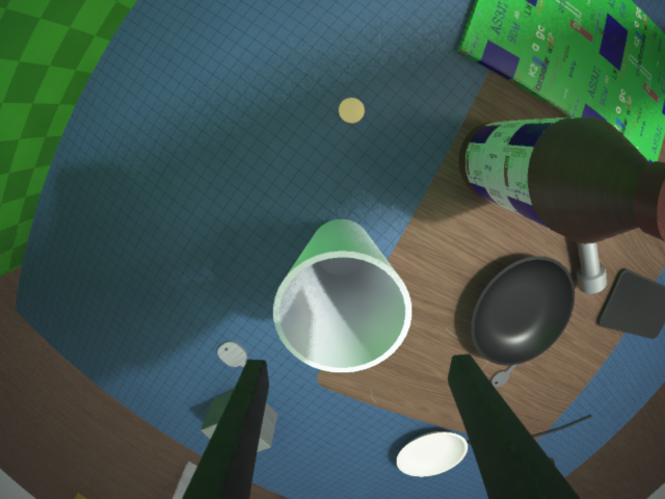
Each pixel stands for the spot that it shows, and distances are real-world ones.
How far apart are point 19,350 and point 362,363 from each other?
7.096ft

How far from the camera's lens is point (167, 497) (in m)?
1.619

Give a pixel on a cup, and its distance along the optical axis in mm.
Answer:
[342,301], 243 mm

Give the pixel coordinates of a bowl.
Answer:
[523, 311]

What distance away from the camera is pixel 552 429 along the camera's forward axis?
1.141 ft

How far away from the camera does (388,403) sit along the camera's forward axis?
0.328m

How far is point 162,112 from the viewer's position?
245 mm

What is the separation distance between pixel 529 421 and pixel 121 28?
0.605 m

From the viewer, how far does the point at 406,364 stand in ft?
1.025

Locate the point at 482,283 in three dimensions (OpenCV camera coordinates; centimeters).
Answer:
(13.3, 3.0, 28.6)

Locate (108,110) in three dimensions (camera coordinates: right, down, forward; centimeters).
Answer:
(-19.8, -12.2, 24.3)

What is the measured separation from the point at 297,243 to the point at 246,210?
1.94 inches

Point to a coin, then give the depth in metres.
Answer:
(351, 110), 0.243 metres

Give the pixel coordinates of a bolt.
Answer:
(590, 269)

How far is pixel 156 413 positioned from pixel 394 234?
342mm

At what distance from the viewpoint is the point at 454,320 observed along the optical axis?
11.70 inches

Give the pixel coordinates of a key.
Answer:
(233, 353)

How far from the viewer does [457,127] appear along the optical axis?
246 mm

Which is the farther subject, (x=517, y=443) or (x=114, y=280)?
(x=114, y=280)

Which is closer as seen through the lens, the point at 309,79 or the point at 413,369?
the point at 309,79

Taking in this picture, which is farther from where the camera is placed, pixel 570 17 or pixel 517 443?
pixel 570 17

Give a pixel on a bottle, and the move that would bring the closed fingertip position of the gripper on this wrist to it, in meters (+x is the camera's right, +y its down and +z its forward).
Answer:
[566,177], offset (0.093, -0.074, 0.012)

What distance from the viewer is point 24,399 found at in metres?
1.441
